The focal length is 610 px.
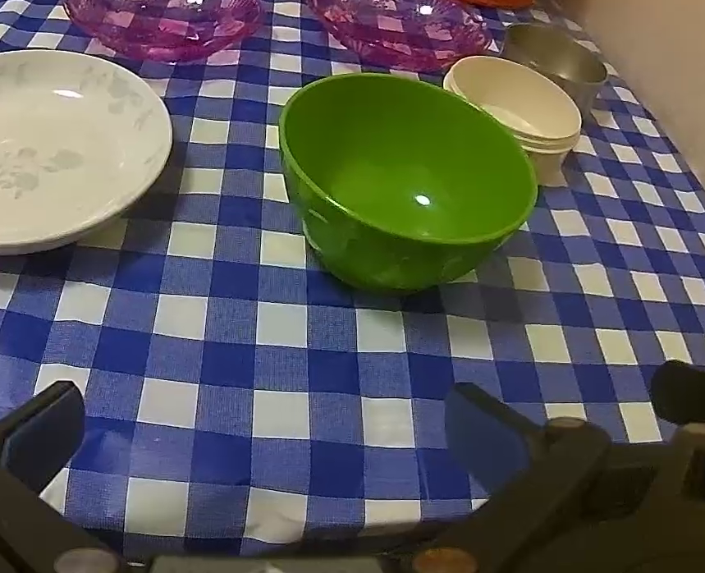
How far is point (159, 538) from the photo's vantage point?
0.795 ft

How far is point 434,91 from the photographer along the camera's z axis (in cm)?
38.1

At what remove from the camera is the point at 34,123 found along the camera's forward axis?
38.1 centimetres

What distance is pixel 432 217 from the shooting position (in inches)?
15.49

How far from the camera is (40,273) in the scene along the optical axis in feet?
1.042

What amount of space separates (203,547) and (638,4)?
0.726 meters

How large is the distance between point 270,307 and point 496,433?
0.234 m

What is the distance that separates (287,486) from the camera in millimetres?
271

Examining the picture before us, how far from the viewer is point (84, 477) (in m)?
0.251

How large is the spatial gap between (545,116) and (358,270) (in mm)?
280

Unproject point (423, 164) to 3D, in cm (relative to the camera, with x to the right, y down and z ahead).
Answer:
(4.7, -7.9, 39.6)

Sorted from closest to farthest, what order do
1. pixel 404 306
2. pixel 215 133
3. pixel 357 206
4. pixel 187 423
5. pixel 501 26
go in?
pixel 187 423 < pixel 404 306 < pixel 357 206 < pixel 215 133 < pixel 501 26

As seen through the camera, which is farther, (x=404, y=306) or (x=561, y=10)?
(x=561, y=10)

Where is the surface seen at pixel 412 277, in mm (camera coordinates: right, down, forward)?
(31, -5, 321)

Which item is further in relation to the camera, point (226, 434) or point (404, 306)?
point (404, 306)

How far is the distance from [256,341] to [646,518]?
26.9 cm

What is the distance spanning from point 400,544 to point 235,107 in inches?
13.49

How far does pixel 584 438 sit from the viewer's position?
90mm

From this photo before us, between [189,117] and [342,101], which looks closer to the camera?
[342,101]

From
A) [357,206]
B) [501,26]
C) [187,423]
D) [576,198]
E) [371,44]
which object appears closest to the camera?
[187,423]

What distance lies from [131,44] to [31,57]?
0.113 m

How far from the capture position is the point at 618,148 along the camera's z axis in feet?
1.819

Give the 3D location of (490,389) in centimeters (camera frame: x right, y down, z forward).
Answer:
(7.7, 5.7, 33.3)
